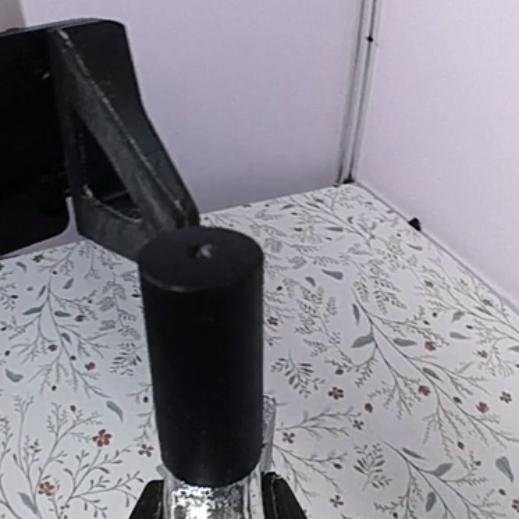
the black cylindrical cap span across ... 0.5 inches
